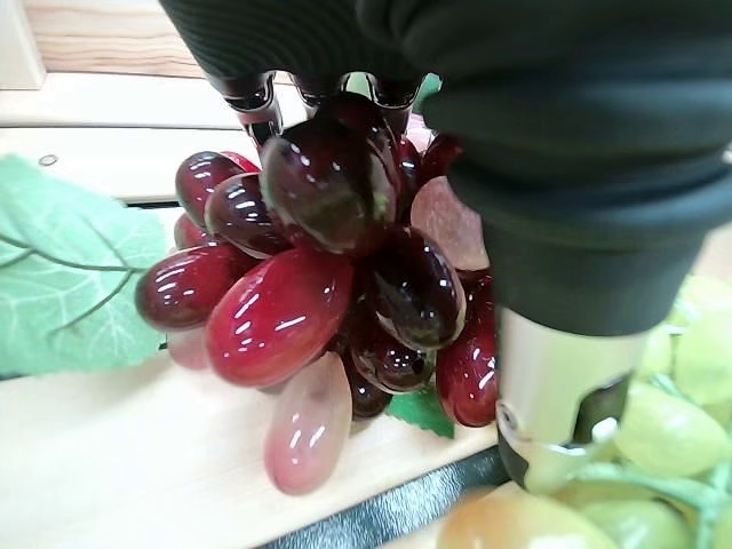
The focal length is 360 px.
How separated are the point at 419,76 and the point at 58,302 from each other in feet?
0.428

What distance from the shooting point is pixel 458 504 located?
113 mm

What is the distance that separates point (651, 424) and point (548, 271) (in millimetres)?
92

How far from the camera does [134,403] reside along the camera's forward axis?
0.125 metres

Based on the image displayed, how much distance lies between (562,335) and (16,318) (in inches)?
6.03

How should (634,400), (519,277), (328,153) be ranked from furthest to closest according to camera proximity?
1. (634,400)
2. (328,153)
3. (519,277)

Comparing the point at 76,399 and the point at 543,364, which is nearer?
the point at 543,364

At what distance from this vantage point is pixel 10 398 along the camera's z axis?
4.68 inches

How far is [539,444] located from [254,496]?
0.088 metres

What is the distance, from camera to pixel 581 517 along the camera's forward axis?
10.1 centimetres

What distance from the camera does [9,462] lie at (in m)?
0.110

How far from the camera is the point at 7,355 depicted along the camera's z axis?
11.2 centimetres

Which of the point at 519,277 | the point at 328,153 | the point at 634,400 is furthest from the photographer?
the point at 634,400

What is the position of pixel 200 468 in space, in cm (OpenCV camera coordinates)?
(-5.6, 5.6, 11.7)

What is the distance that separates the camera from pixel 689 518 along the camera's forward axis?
0.108 metres

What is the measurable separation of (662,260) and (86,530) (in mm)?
155

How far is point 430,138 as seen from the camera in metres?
0.129

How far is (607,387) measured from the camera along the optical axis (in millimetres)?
67

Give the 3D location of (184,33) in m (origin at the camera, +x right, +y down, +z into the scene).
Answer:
(-0.040, -0.055, 0.075)

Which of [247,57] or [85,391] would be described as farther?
[85,391]

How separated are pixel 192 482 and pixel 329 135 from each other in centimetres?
11.3

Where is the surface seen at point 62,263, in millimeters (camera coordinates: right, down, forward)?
(-103, -10, 119)

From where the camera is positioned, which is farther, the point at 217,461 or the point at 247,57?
the point at 217,461
